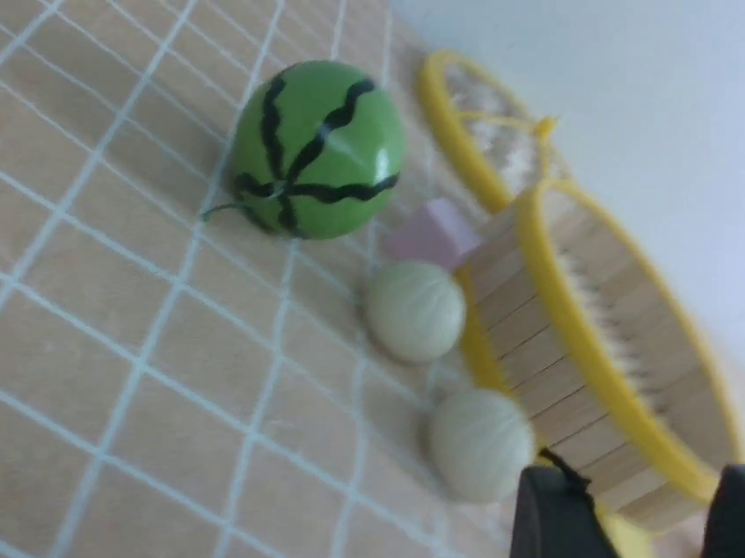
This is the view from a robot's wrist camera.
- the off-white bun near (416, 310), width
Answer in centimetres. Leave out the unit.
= 4.6
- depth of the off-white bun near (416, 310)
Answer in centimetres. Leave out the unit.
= 35.9
